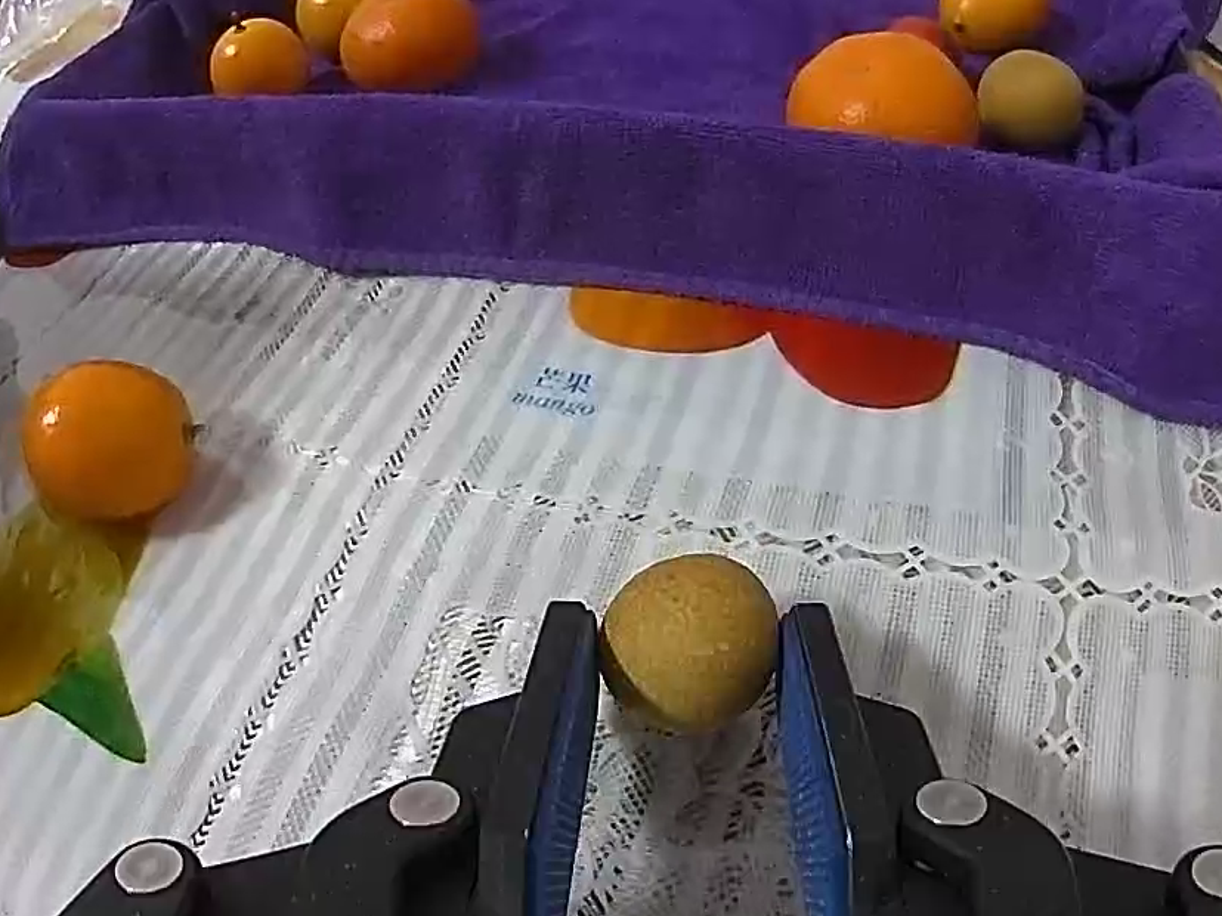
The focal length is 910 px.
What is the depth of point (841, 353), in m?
0.180
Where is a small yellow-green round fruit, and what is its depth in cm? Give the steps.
Location: (686, 628)
Opposite edges: (689, 554), (689, 735)
Size in pixels = 735 - 554 = 181 px
Physical size ≈ 2.3 cm
Depth = focal length · physical size / size in pixels = 910 · 2.3 / 181 = 11.6 cm
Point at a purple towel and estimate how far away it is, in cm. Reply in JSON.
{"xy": [671, 163], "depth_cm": 17.4}
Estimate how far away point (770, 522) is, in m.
0.153
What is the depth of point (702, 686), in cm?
10.7
